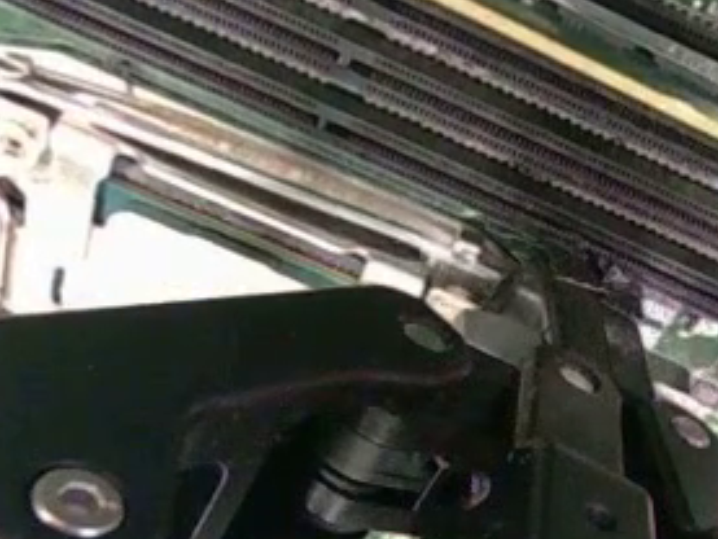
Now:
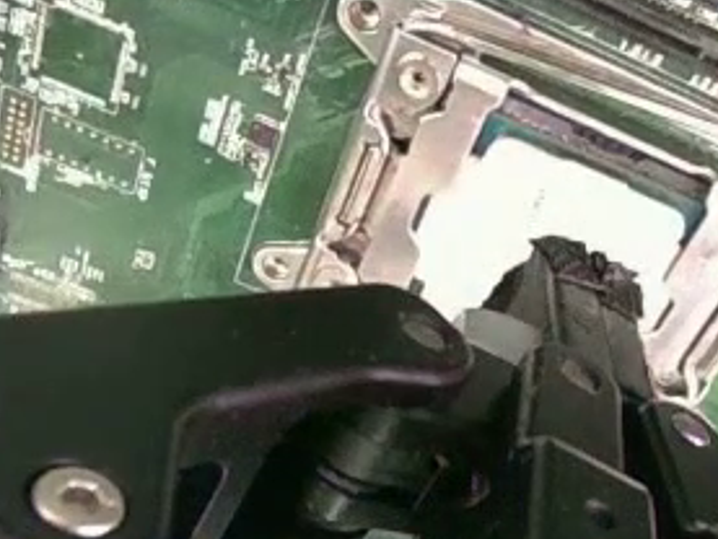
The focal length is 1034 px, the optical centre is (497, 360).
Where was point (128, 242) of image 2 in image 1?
out of view
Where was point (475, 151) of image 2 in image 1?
[97, 222]
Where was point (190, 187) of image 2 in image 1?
out of view
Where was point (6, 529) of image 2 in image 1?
on the gripper
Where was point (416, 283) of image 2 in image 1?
hidden
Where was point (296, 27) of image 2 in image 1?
out of view
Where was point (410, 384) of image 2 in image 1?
on the gripper
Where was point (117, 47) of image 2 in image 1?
out of view
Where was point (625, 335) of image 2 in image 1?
on the gripper
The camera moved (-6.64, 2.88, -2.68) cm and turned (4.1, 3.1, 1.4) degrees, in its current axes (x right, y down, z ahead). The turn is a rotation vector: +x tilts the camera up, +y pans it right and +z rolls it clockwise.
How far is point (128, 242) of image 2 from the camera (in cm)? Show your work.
In image 1: out of view, so can't triangulate
Estimated depth ≈ 20.7 cm
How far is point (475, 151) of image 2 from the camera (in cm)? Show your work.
In image 1: (97, 222)
Lens distortion: small
Corrected for the turn = (97, 222) rotated by (-4.1, -3.1, -1.4) degrees = (32, 305)
Shift in x = 32 − 475 = -443 px
Pixels from centre = 32 − 497 = -465 px
Depth = (focal length × move right − pixels from centre × move ahead) ÷ shift = (1034 × (-6.64) − (-465) × (-2.68)) ÷ (-443) = (-6865.76 − 1246.2) ÷ (-443) = -8111.96 ÷ (-443) = 18.3 cm
